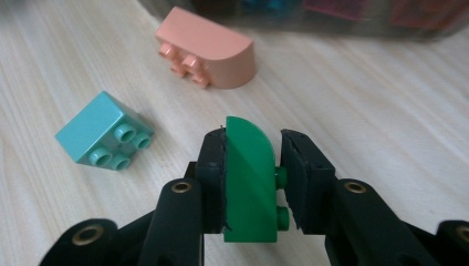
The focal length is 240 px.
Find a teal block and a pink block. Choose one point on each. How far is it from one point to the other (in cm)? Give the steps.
Teal block: pixel (104, 137), depth ≈ 11.2 cm
Pink block: pixel (207, 49), depth ≈ 11.5 cm
Offset in the image plane ≈ 6.4 cm
Depth offset = 11.5 - 11.2 = 0.3 cm
Straight-line distance = √(offset in the image plane² + depth offset²) = √(6.4² + 0.3²) = 6.4 cm
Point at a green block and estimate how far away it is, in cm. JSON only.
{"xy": [250, 183], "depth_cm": 8.9}
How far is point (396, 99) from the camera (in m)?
0.13
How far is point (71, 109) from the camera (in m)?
0.15
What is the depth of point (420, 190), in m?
0.12
